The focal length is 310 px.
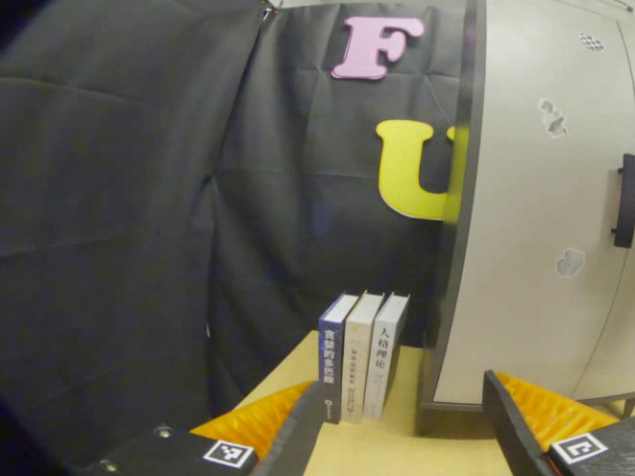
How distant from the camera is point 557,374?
33.8cm

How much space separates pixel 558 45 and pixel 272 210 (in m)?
0.87

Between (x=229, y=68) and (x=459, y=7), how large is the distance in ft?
2.85

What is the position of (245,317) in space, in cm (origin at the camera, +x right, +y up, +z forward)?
(-25.9, -30.3, 101.1)

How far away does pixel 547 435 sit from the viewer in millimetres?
62

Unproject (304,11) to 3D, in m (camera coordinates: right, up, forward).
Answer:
(-0.134, 0.980, 0.881)

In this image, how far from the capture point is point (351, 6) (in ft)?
2.77

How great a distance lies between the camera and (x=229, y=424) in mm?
101

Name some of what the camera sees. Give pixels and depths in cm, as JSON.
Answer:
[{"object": "cabinet", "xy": [535, 200], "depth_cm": 32.6}]

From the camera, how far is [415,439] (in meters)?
0.45

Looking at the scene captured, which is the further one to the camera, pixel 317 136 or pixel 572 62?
pixel 317 136

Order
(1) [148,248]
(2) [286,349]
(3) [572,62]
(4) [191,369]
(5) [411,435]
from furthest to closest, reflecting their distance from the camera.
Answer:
(2) [286,349]
(4) [191,369]
(1) [148,248]
(5) [411,435]
(3) [572,62]

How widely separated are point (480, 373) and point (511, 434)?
39.2 centimetres

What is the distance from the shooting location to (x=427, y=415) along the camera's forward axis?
525mm

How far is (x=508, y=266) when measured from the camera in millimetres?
352

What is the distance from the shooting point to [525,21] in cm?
27.8

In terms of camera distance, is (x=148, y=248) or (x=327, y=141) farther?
(x=327, y=141)

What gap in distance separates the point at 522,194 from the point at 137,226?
33.07 inches
